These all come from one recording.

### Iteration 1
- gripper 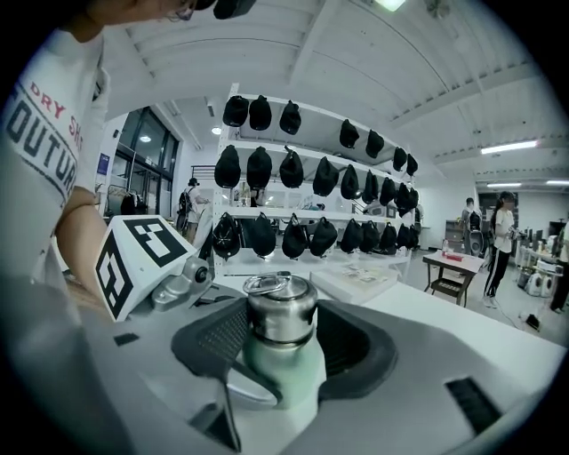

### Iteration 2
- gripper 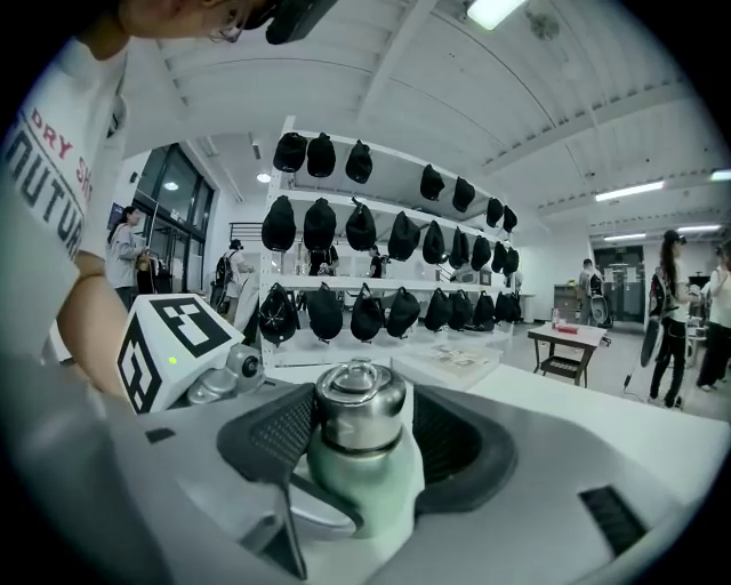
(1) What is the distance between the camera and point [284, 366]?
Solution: about 74.1 cm
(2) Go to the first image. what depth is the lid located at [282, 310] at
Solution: about 7.4 cm
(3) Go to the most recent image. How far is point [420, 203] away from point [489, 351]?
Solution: about 157.1 cm
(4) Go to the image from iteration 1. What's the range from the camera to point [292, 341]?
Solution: about 7.5 cm
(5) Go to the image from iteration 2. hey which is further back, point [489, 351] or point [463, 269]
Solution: point [463, 269]
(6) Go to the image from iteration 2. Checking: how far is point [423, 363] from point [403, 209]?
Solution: about 86.1 cm
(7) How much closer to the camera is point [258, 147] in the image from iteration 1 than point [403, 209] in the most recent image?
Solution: 20.2 cm
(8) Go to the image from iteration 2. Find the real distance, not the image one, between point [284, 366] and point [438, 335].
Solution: about 104.6 cm
